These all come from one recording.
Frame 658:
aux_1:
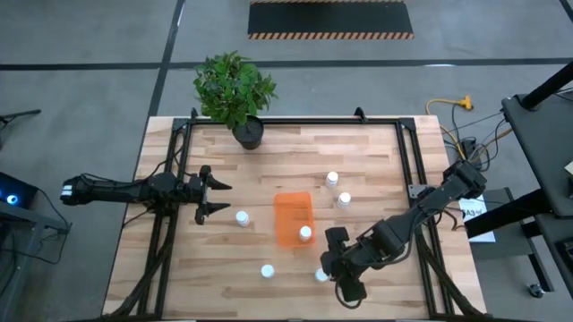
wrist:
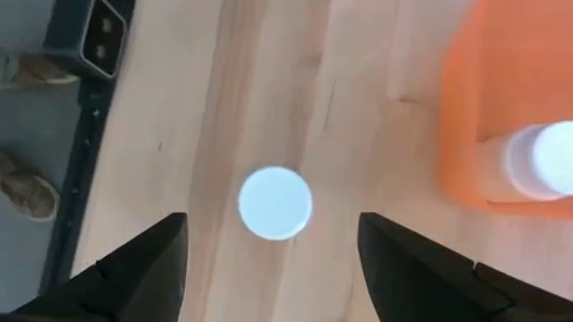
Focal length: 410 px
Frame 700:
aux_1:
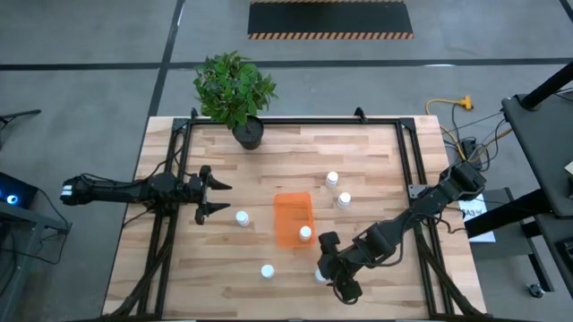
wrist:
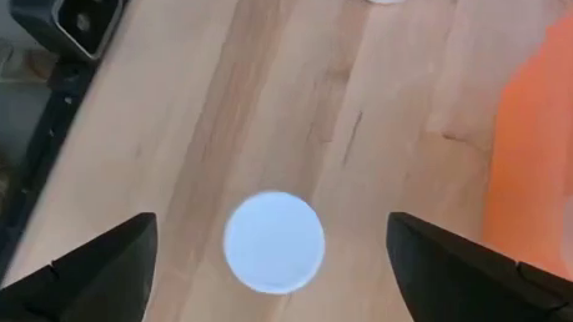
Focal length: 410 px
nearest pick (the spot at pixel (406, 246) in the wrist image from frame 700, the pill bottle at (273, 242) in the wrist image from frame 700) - the spot at pixel (406, 246) in the wrist image from frame 700
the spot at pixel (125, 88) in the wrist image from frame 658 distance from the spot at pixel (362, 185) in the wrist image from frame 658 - 178 millimetres
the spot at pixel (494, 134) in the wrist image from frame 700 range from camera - 231 millimetres
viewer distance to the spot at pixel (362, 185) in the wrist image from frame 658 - 275 millimetres
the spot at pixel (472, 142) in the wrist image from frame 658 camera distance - 218 millimetres
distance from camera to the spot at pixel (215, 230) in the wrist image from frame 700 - 212 millimetres
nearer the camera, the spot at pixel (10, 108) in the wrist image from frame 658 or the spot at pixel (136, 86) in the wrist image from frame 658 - the spot at pixel (136, 86) in the wrist image from frame 658
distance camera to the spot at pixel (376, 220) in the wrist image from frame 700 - 218 millimetres
